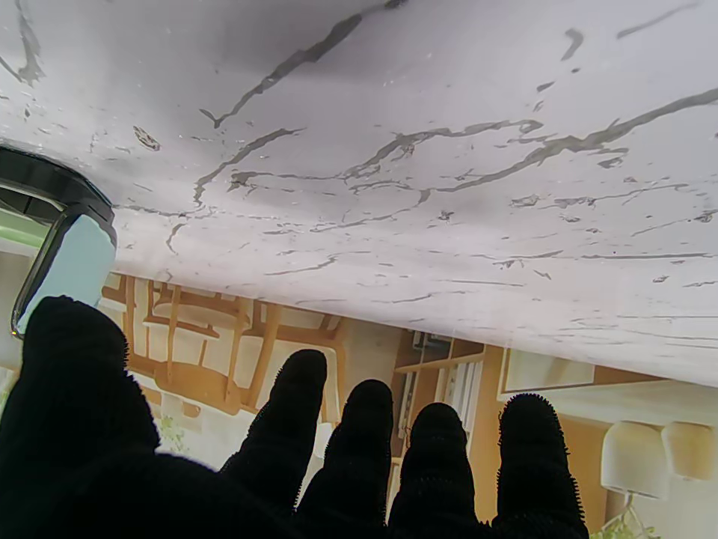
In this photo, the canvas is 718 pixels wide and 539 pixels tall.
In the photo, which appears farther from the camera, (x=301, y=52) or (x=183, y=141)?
(x=183, y=141)

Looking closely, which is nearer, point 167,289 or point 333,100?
point 333,100

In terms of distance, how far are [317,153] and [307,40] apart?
0.153 ft

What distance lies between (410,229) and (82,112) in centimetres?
12.8

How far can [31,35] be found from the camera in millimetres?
102

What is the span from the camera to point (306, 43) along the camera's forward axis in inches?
3.43

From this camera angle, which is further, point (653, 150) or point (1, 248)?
point (1, 248)

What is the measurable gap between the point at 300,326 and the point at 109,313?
388mm

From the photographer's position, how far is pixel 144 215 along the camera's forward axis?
0.820 ft

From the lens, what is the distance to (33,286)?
6.85 inches

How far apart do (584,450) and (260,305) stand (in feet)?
1.507

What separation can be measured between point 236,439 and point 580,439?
1.542 ft

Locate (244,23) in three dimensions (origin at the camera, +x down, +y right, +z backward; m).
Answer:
(-0.051, -0.024, -0.085)

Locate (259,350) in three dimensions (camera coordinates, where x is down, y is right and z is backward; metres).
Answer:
(0.125, -0.153, -0.618)

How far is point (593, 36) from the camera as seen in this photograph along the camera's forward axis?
72mm

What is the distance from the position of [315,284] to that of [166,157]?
0.203m

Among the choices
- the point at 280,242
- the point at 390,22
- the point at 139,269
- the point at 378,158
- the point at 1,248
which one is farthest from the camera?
the point at 1,248

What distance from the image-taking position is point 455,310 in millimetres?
320

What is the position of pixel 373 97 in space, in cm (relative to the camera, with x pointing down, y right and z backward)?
(-4.1, 0.3, -9.9)

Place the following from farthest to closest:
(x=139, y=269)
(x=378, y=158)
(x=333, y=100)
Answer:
(x=139, y=269), (x=378, y=158), (x=333, y=100)

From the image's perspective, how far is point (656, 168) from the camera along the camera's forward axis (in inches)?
4.07

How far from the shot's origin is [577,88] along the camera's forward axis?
8.4 cm

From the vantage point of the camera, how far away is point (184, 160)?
0.515 ft
